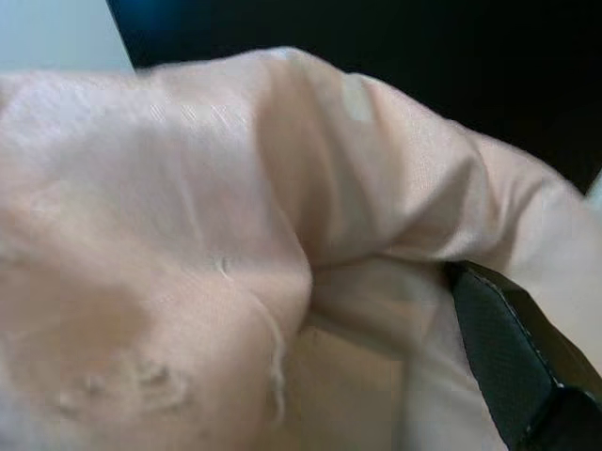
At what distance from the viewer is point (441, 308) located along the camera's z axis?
4.26 inches

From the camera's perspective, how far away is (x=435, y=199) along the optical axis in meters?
0.090

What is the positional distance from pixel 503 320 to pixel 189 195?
0.069 m

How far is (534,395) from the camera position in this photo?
0.069m

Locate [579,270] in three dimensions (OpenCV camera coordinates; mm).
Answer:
(75, 13, 102)

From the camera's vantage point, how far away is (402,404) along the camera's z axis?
101 millimetres

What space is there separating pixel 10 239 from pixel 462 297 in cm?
10.4

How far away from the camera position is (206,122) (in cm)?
6.4

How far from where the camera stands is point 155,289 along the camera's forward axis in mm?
70

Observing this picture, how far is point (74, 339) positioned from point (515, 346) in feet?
0.285

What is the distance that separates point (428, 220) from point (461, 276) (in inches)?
0.80

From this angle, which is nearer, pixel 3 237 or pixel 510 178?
pixel 3 237

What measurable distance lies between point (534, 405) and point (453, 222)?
0.148ft

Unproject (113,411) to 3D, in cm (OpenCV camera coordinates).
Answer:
(-3.6, 3.6, 7.2)

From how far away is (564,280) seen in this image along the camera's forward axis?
10.4 cm

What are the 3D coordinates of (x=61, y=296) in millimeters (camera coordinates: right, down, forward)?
(-47, 15, 74)

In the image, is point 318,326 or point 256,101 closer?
point 256,101

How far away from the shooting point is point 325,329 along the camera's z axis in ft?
0.340

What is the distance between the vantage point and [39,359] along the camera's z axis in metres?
0.071

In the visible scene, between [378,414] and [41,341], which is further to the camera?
[378,414]
